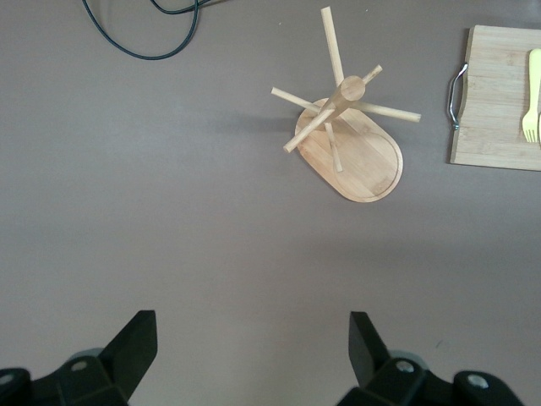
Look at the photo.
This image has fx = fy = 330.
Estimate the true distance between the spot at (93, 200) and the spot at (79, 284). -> 17 centimetres
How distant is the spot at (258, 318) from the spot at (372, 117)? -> 44 centimetres
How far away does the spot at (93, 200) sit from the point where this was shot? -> 62 centimetres
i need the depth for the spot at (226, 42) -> 59 centimetres
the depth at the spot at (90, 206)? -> 62 centimetres
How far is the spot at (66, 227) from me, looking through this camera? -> 63 centimetres
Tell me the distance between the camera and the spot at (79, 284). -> 64 centimetres
